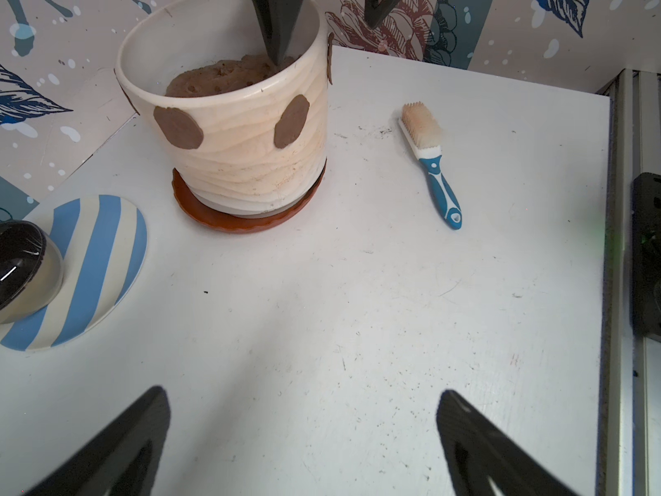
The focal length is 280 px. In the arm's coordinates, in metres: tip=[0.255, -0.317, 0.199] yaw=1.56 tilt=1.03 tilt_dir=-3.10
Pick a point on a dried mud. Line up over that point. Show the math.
Dried mud: pixel (223, 79)
Going straight down, the gripper lands at: (325, 418)
Offset right in the picture ≈ -0.093 m
Offset up in the picture ≈ 0.296 m
Picture right, in the arm's axes = (cos(yaw), sin(yaw)) = (cos(1.56), sin(1.56)) = (0.011, 1.000)
Picture up, in the arm's axes = (-sin(yaw), cos(yaw)) = (-1.000, 0.011)
Move = offset right * picture right + offset up * picture up = -0.093 * (0.011, 1.000) + 0.296 * (-1.000, 0.011) = (-0.297, -0.090) m
New position = tip + move = (0.255, -0.317) + (-0.297, -0.090) = (-0.042, -0.407) m
Distance to move = sqrt((-0.297)^2 + (-0.090)^2) = 0.310 m
Lined up before the move (within 0.02 m)? 0.310 >= 0.02, so no
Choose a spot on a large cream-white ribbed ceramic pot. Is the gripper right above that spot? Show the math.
Large cream-white ribbed ceramic pot: pixel (256, 171)
Going straight down, the gripper lands at: (325, 418)
Offset right in the picture ≈ -0.052 m
Offset up in the picture ≈ 0.183 m
Picture right, in the arm's axes = (cos(yaw), sin(yaw)) = (cos(1.56), sin(1.56)) = (0.011, 1.000)
Picture up, in the arm's axes = (-sin(yaw), cos(yaw)) = (-1.000, 0.011)
Move = offset right * picture right + offset up * picture up = -0.052 * (0.011, 1.000) + 0.183 * (-1.000, 0.011) = (-0.184, -0.050) m
New position = tip + move = (0.255, -0.317) + (-0.184, -0.050) = (0.071, -0.367) m
Distance to move = sqrt((-0.184)^2 + (-0.050)^2) = 0.191 m
Lined up (within 0.02 m)? 0.191 >= 0.02, so no
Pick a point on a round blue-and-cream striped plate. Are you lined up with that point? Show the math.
Round blue-and-cream striped plate: pixel (102, 257)
Going straight down, the gripper lands at: (325, 418)
Offset right in the picture ≈ -0.281 m
Offset up in the picture ≈ 0.170 m
Picture right, in the arm's axes = (cos(yaw), sin(yaw)) = (cos(1.56), sin(1.56)) = (0.011, 1.000)
Picture up, in the arm's axes = (-sin(yaw), cos(yaw)) = (-1.000, 0.011)
Move = offset right * picture right + offset up * picture up = -0.281 * (0.011, 1.000) + 0.170 * (-1.000, 0.011) = (-0.173, -0.279) m
New position = tip + move = (0.255, -0.317) + (-0.173, -0.279) = (0.082, -0.596) m
Distance to move = sqrt((-0.173)^2 + (-0.279)^2) = 0.328 m
Lined up (within 0.02 m)? 0.328 >= 0.02, so no
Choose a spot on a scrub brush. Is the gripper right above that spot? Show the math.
Scrub brush: pixel (428, 150)
Going straight down, the gripper lands at: (325, 418)
Offset right in the picture ≈ 0.151 m
Offset up in the picture ≈ 0.286 m
Picture right, in the arm's axes = (cos(yaw), sin(yaw)) = (cos(1.56), sin(1.56)) = (0.011, 1.000)
Picture up, in the arm's axes = (-sin(yaw), cos(yaw)) = (-1.000, 0.011)
Move = offset right * picture right + offset up * picture up = 0.151 * (0.011, 1.000) + 0.286 * (-1.000, 0.011) = (-0.284, 0.154) m
New position = tip + move = (0.255, -0.317) + (-0.284, 0.154) = (-0.029, -0.163) m
Distance to move = sqrt((-0.284)^2 + 0.154^2) = 0.323 m
Lined up (within 0.02 m)? 0.323 >= 0.02, so no
